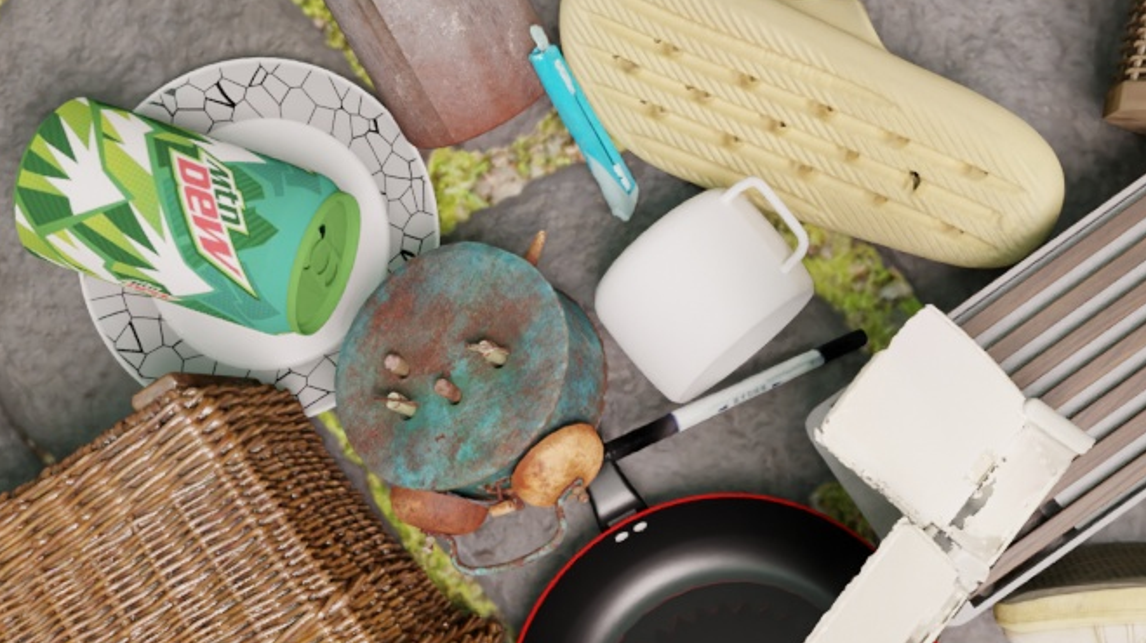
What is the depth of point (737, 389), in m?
0.782
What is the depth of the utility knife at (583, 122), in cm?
78.2
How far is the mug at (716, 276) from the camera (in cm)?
76.8
